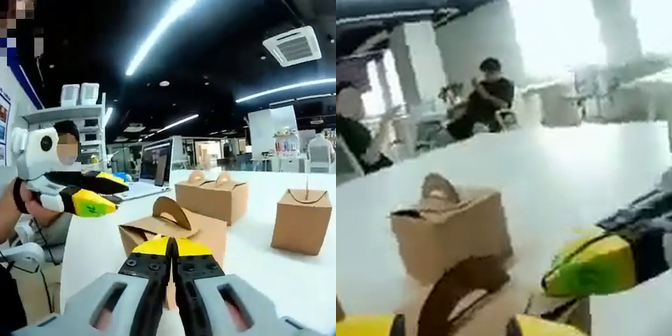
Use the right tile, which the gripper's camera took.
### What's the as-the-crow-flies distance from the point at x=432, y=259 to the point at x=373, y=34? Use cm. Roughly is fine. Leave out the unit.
591

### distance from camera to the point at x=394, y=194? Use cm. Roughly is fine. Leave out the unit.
83

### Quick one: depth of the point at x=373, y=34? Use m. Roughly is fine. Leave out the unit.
5.37

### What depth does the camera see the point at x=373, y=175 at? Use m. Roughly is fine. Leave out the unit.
1.11

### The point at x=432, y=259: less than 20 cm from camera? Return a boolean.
false

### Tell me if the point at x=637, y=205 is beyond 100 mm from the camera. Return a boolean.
true

